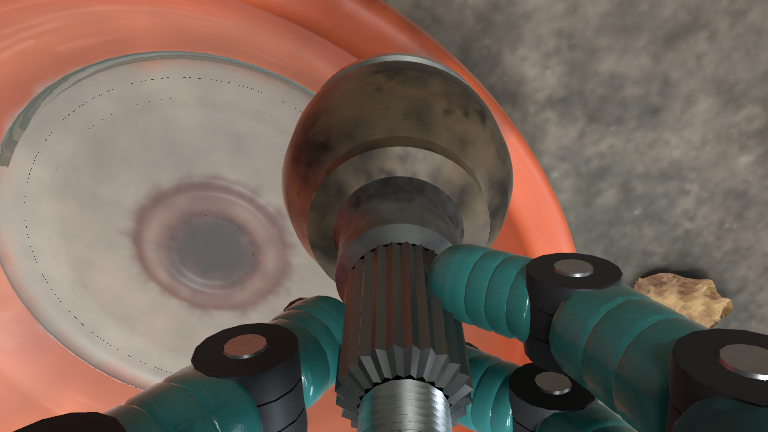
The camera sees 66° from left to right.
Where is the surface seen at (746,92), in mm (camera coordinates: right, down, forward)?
(229, -78, 376)

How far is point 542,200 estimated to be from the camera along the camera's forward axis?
0.260m

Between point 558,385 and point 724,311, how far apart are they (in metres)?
0.424

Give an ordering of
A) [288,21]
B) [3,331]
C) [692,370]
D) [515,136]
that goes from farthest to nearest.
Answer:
[3,331] → [515,136] → [288,21] → [692,370]

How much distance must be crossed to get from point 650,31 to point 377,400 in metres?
0.336

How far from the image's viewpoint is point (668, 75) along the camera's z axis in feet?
1.216

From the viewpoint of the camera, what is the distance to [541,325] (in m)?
0.101

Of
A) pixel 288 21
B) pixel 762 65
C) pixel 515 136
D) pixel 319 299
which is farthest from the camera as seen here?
pixel 762 65

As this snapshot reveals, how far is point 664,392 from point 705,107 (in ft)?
1.185

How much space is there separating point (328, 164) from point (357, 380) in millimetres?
69

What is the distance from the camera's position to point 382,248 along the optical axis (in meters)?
0.129

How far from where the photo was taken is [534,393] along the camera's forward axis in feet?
0.353

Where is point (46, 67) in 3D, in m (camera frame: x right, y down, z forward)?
(-0.191, -0.084, 0.338)

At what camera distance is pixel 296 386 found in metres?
0.103

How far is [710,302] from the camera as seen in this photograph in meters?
0.455

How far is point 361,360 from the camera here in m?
0.102

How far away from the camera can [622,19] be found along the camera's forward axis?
0.353m

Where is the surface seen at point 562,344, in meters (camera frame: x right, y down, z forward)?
(0.028, 0.020, 0.093)

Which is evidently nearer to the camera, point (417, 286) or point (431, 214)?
point (417, 286)

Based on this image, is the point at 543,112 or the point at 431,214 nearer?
the point at 431,214

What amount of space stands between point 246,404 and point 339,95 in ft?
0.304

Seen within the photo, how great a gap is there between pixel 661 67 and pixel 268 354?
34.8 cm

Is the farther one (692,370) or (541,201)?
(541,201)
